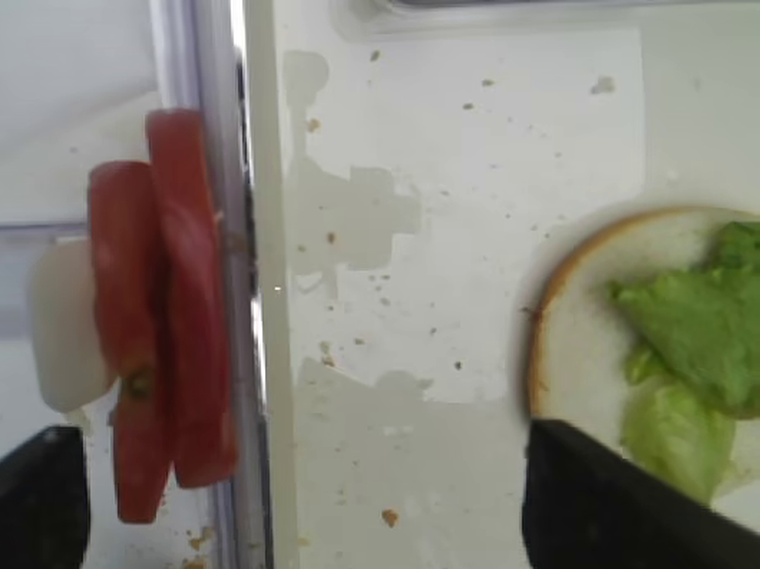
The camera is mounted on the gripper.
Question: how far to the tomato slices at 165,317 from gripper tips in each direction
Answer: Left: 3.2 centimetres, then up: 1.0 centimetres, then forward: 4.6 centimetres

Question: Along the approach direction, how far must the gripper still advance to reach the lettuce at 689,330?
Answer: 7.2 centimetres

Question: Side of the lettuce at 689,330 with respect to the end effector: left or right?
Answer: Right

